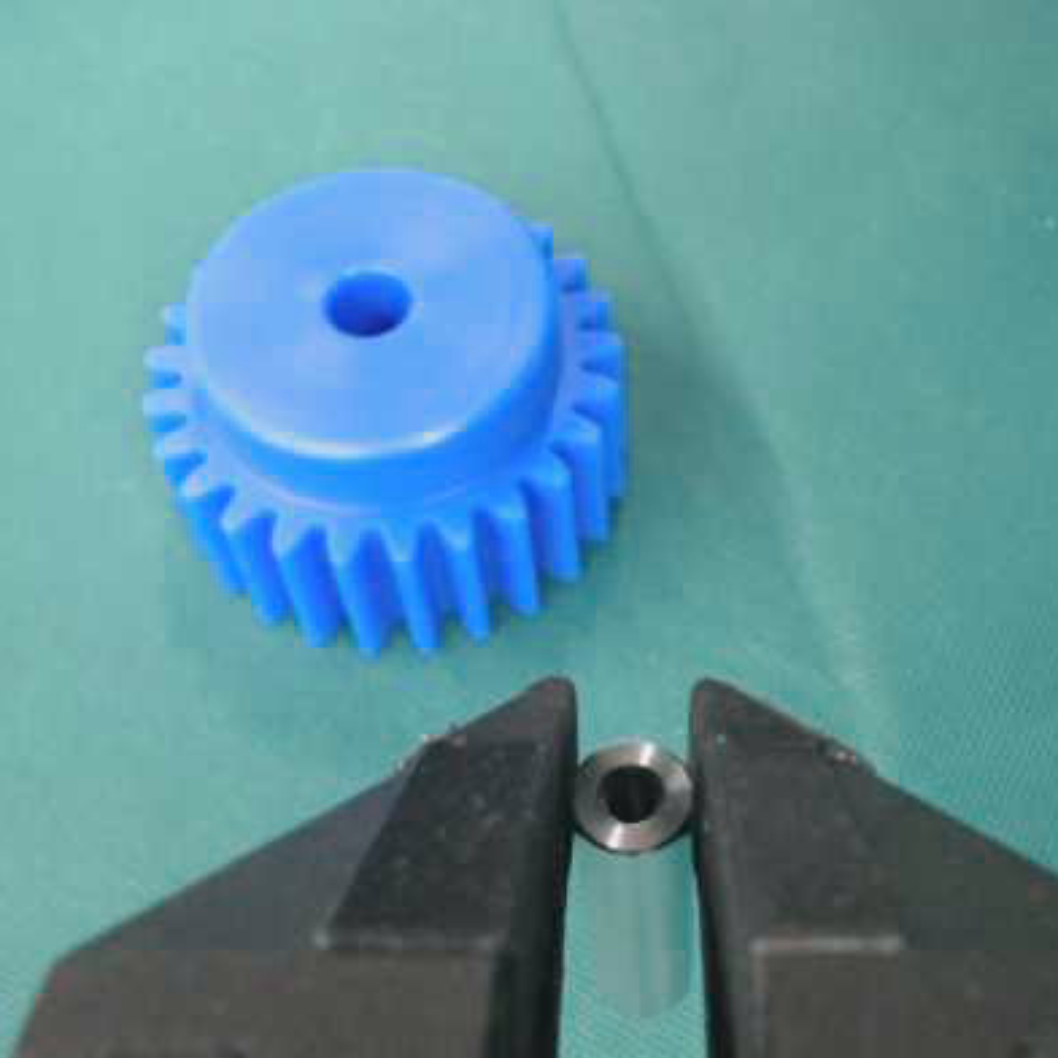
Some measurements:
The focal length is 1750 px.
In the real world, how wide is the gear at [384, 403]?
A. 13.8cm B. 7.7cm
B.
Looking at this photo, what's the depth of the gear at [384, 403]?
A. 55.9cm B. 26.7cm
B.
